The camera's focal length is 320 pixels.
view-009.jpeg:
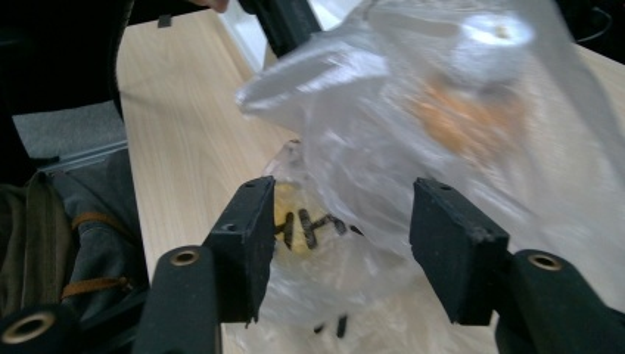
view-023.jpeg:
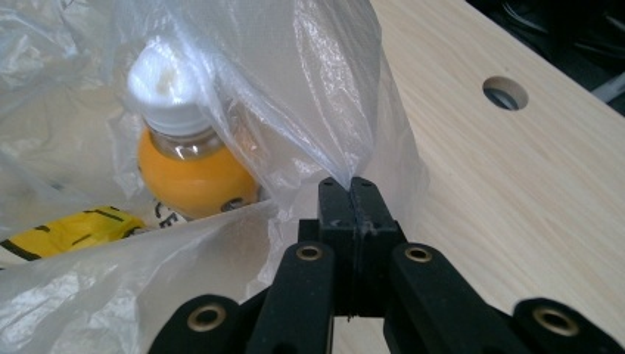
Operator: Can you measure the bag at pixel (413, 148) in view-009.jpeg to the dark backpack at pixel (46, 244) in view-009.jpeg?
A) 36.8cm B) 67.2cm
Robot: A) 36.8cm
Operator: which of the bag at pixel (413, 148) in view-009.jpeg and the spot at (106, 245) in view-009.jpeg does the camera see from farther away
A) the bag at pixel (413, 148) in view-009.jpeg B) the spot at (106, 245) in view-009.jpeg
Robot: B) the spot at (106, 245) in view-009.jpeg
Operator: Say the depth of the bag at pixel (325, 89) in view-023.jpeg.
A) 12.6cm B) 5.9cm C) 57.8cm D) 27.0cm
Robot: A) 12.6cm
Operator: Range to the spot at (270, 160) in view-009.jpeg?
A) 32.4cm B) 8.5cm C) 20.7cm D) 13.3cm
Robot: A) 32.4cm
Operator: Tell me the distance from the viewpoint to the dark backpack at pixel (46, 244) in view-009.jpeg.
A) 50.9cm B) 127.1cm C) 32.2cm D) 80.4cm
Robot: C) 32.2cm
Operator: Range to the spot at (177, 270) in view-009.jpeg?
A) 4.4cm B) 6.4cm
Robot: B) 6.4cm
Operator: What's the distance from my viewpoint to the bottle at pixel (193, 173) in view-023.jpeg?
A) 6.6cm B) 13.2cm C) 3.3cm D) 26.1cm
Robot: B) 13.2cm
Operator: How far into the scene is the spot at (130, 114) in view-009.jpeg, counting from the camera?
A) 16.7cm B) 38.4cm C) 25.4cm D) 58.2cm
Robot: B) 38.4cm
